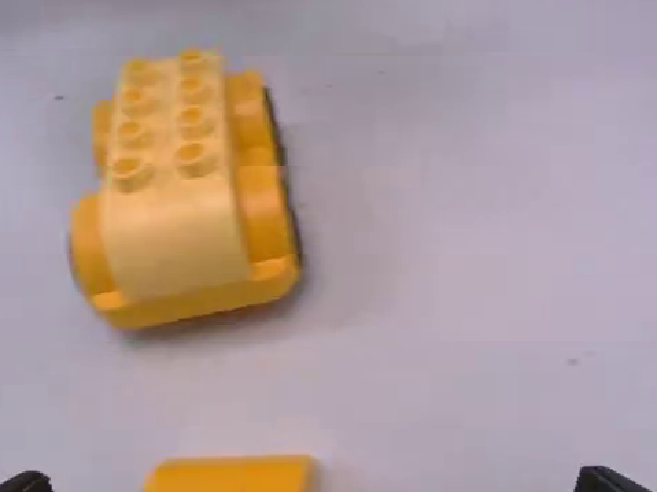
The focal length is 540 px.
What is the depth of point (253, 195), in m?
0.138
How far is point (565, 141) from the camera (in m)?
0.185
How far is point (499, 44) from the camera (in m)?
0.228
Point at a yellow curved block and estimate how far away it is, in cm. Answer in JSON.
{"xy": [183, 236], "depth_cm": 13.1}
